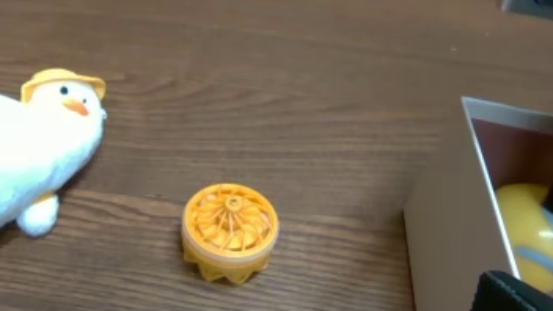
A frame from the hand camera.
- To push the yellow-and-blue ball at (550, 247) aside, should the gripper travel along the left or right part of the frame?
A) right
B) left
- A
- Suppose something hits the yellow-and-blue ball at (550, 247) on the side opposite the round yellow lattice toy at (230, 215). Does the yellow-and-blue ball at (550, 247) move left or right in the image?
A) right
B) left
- B
